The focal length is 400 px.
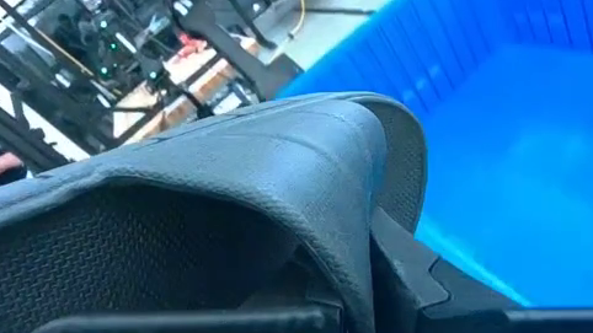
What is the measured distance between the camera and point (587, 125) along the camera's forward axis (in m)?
0.470

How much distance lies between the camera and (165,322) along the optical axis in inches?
1.40

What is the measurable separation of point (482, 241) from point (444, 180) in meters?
0.121

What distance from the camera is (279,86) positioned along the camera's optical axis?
76.0 centimetres

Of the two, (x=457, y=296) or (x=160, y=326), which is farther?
(x=457, y=296)

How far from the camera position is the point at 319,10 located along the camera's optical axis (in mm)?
4010

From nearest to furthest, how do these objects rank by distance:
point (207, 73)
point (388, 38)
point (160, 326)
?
point (160, 326)
point (388, 38)
point (207, 73)

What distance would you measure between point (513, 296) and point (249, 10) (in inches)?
183.66

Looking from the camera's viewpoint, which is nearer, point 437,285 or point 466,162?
point 437,285

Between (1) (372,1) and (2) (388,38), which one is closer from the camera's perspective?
(2) (388,38)

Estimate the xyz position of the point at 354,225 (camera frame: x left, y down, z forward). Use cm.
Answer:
(-1.3, 1.3, 8.6)

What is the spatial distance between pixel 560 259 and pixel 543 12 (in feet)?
1.279

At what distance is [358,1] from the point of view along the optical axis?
11.658 ft

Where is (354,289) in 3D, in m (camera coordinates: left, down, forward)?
(-0.010, 0.021, 0.068)

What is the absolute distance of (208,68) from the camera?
1798 millimetres

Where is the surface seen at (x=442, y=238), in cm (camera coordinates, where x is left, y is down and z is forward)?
(-18.0, 8.9, 48.4)

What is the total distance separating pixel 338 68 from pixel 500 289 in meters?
0.368

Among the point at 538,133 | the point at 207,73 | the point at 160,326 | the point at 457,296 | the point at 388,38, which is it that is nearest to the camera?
the point at 160,326

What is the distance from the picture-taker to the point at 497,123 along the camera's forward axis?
567 millimetres

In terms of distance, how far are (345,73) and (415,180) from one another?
47.5cm

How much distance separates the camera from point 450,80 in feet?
2.204

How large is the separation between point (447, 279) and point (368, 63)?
0.581 m

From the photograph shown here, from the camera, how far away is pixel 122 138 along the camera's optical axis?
192.2 cm
